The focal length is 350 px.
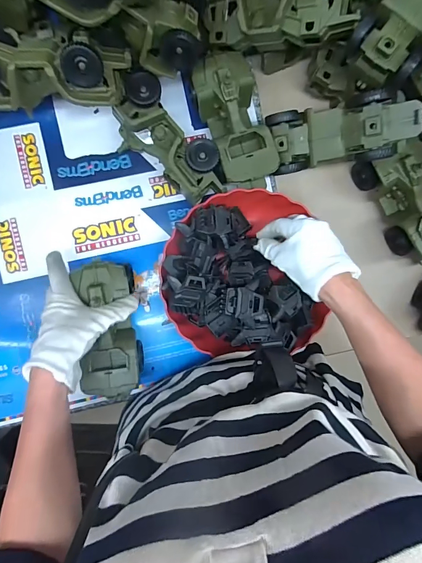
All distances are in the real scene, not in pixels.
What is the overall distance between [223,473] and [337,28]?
47.0 cm

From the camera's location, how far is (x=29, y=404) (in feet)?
1.188

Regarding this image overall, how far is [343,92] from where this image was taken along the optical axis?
0.484m

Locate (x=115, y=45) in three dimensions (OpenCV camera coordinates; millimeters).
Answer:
(-125, -309, 453)

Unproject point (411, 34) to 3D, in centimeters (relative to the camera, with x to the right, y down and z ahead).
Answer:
(22.3, -27.5, 38.5)

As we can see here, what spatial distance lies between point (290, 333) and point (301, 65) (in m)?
0.395

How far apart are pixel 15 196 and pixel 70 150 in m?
0.105

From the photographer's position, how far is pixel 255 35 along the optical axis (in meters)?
0.425

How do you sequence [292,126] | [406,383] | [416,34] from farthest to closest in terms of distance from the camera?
[292,126]
[416,34]
[406,383]

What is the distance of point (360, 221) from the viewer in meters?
0.559

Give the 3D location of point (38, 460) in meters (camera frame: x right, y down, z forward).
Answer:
(-0.171, 0.177, 0.342)

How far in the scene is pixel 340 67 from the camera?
46.8cm

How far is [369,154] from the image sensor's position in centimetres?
43.6

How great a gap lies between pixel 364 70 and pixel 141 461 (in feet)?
1.596

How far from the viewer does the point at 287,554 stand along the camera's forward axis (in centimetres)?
16.6

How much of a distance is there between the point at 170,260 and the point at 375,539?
1.214 feet

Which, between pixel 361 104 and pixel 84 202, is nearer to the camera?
pixel 361 104

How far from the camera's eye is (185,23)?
387 mm

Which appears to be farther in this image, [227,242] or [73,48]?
[227,242]

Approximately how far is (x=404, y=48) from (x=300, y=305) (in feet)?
1.058

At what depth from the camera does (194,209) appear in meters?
0.476

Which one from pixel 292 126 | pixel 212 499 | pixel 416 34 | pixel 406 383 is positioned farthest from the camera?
pixel 292 126
